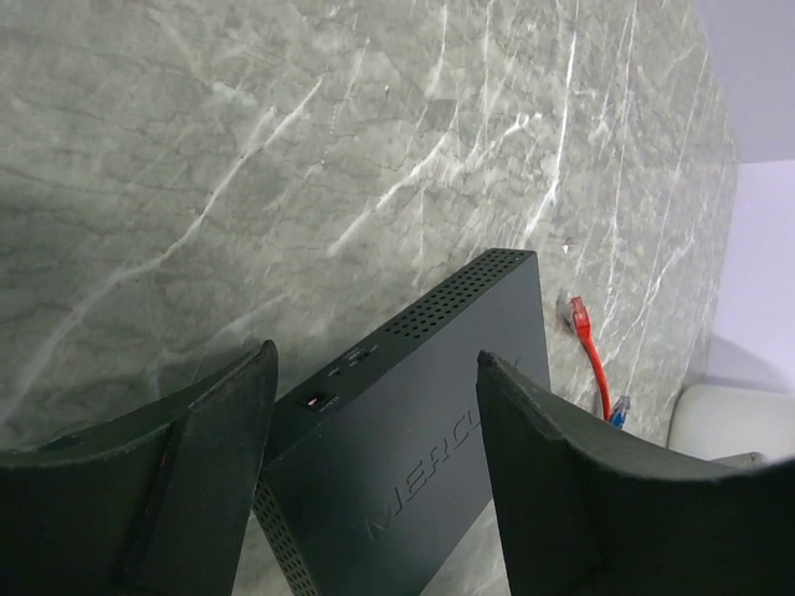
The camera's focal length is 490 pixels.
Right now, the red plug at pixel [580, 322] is 0.204 m from the gripper tips.
